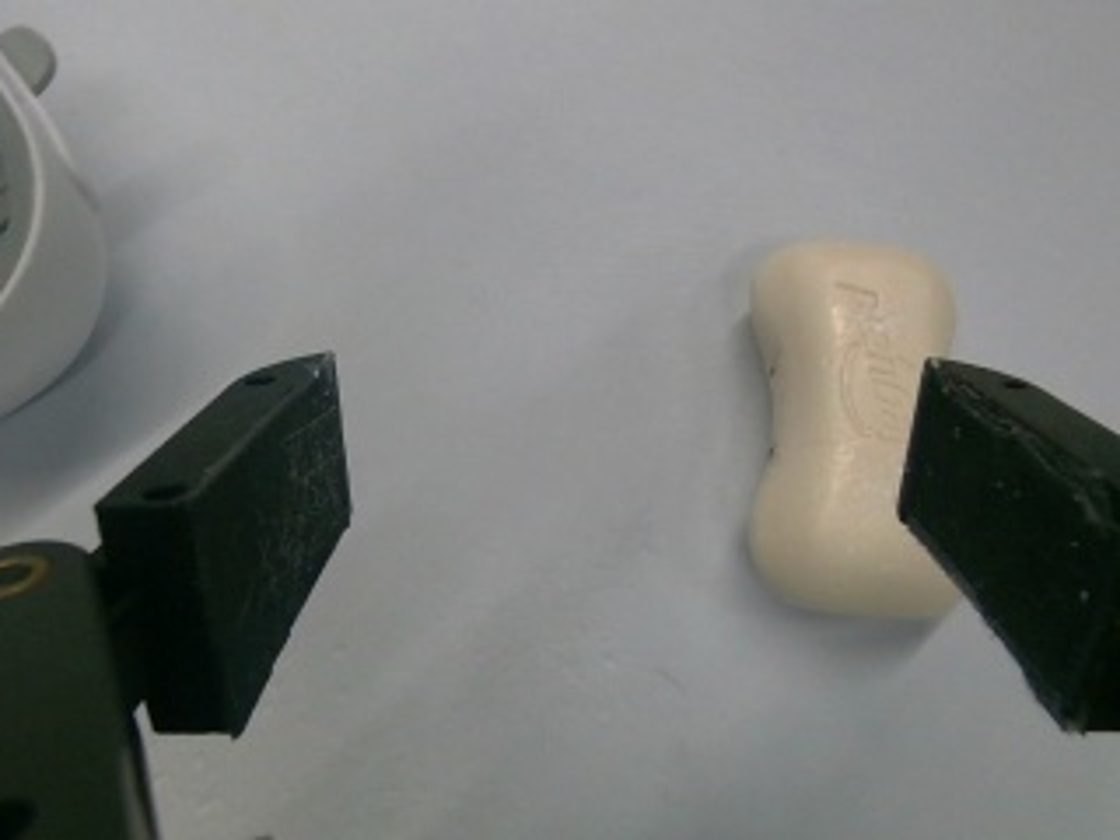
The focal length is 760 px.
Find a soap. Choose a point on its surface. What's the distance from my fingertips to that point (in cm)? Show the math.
Where the fingertips would meet: at (611, 387), depth ≈ 10.8 cm
Soap: at (855, 442), depth ≈ 16.5 cm
Forward = object depth - fingertip depth = 16.5 - 10.8 = 5.7 cm
Right of the fingertips ≈ 5.6 cm
Down from the fingertips ≈ 0.9 cm
Total distance = sqrt(forward^2 + right^2 + down^2) = sqrt(5.7^2 + 5.6^2 + 0.9^2) = 8.0 cm
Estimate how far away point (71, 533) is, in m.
0.18
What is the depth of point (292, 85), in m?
0.23
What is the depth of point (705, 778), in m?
0.17
